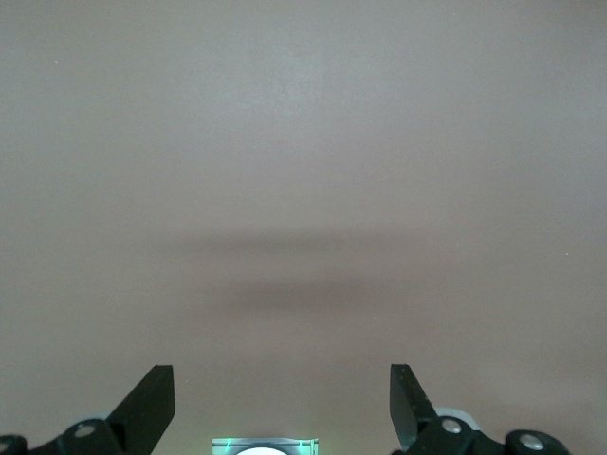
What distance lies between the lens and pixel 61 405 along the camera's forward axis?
643 mm

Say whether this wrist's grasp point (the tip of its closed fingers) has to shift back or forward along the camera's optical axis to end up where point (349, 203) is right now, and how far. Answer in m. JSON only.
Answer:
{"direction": "forward", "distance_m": 0.410}

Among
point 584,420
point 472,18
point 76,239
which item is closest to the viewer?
point 472,18

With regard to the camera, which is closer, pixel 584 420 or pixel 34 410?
pixel 34 410

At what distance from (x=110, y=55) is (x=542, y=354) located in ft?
2.79

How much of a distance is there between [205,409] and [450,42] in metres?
0.72

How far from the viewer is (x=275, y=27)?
51.2 cm

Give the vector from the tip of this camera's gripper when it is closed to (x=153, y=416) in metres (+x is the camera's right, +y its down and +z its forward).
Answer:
(-0.044, 0.004, -0.034)

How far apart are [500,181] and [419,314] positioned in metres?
0.25

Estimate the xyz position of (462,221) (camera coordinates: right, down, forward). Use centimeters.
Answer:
(25.0, -1.7, 58.7)

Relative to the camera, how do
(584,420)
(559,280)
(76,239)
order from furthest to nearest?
(584,420), (559,280), (76,239)

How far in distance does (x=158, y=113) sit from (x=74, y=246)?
0.25 m

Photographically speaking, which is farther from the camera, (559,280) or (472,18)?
(559,280)

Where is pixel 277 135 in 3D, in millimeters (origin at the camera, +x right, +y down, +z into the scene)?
(-43, -144, 547)

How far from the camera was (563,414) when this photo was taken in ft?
2.23

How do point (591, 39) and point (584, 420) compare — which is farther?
point (584, 420)

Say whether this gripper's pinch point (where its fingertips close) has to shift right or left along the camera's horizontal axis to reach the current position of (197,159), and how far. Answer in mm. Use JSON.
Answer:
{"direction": "left", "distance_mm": 153}

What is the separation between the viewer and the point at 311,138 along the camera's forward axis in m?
0.55

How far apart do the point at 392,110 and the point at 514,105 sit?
7.31 inches

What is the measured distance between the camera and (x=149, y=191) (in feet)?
1.84

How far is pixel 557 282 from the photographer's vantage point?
618 mm

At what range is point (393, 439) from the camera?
682mm

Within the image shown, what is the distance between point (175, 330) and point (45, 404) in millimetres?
278

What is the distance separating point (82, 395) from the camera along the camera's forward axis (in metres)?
0.64

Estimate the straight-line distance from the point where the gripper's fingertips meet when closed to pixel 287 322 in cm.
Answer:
46.5

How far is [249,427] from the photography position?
66.7cm

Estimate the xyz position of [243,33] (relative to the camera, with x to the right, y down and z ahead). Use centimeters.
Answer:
(-8.9, -27.8, 51.3)
